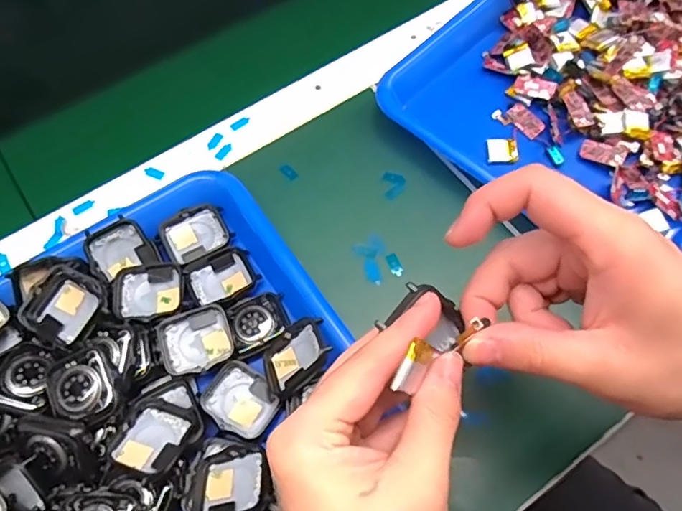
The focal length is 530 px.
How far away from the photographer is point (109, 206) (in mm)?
388

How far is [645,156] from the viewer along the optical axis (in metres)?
0.372

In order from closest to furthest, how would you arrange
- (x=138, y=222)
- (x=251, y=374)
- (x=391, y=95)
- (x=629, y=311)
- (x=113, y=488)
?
(x=629, y=311)
(x=113, y=488)
(x=251, y=374)
(x=138, y=222)
(x=391, y=95)

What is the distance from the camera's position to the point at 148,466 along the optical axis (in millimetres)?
280

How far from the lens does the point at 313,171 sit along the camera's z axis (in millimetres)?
415

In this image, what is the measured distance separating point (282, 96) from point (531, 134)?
19.8 centimetres

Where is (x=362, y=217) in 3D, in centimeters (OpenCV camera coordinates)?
(1.6, -2.9, 41.1)

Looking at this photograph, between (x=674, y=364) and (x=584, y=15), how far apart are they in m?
0.349

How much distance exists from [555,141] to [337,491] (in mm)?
304

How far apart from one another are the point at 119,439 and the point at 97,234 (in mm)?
132

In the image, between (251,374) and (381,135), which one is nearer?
(251,374)

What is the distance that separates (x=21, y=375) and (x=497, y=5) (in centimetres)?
43.9

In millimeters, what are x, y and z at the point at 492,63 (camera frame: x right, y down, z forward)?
(122, -155, 427)

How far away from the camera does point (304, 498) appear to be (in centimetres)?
19.4

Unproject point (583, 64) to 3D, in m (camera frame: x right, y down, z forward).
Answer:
(0.185, -0.146, 0.404)

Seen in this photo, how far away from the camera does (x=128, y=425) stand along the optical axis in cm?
29.7

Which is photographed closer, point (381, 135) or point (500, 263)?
point (500, 263)

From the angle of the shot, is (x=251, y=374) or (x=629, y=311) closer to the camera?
(x=629, y=311)

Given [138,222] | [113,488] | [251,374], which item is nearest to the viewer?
[113,488]

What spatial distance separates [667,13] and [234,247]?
392 mm

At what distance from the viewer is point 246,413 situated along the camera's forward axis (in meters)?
0.314

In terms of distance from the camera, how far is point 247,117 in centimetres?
42.4

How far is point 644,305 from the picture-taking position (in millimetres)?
200
